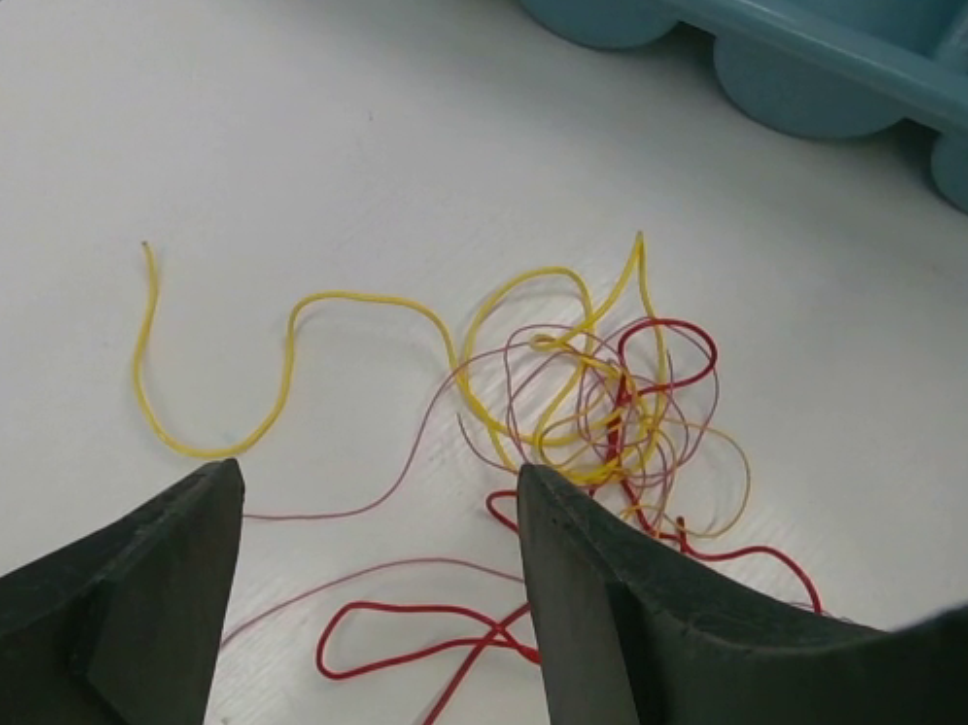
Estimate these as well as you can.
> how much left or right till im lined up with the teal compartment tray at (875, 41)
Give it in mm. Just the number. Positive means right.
209
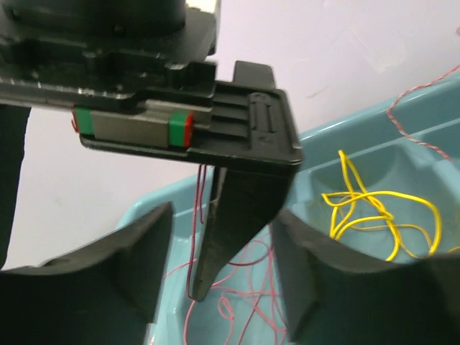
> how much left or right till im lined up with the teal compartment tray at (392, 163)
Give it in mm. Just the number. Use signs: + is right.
185
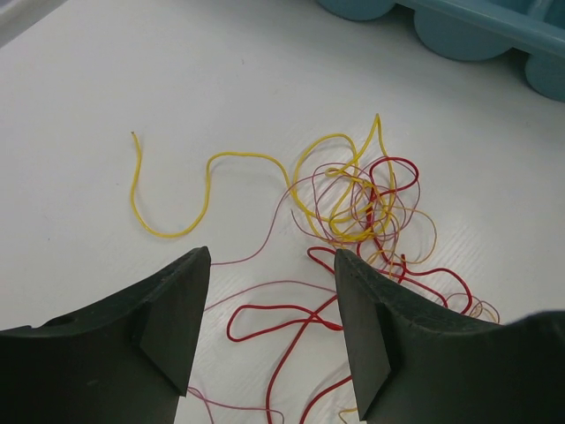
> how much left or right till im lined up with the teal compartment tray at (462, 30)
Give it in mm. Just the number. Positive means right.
175
